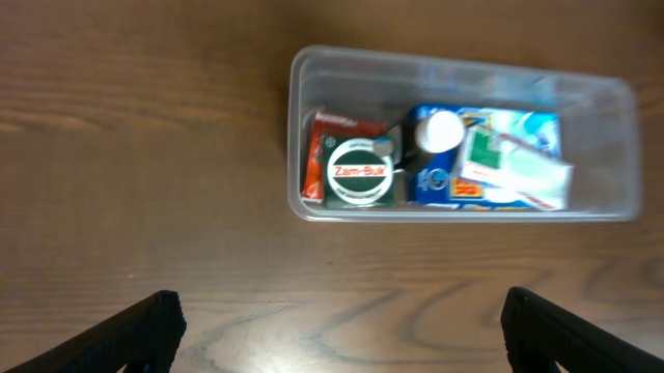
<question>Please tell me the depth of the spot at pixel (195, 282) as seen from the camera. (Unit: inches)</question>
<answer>around 13in</answer>
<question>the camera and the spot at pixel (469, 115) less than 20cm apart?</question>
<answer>nope</answer>
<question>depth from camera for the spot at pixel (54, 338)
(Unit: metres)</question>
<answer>around 0.29m</answer>
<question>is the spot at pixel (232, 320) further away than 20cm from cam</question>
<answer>yep</answer>
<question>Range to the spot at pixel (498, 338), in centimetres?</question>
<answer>around 37cm</answer>
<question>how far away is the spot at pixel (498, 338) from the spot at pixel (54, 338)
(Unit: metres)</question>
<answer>around 0.44m</answer>
